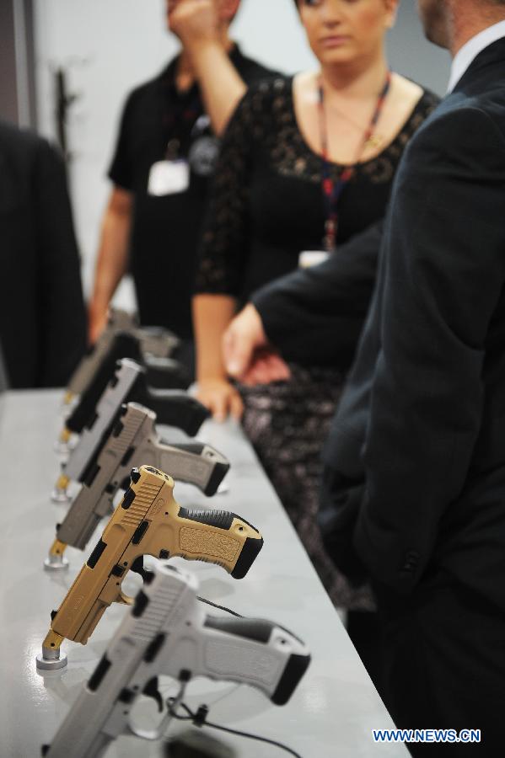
How far does the camera sit from the black polo shirt in meters? Leave out the unit. Answer: 2.84
The black polo shirt at (x=174, y=211) and the red lanyard at (x=347, y=170): distance in meters? Leave out the unit. Answer: 0.75
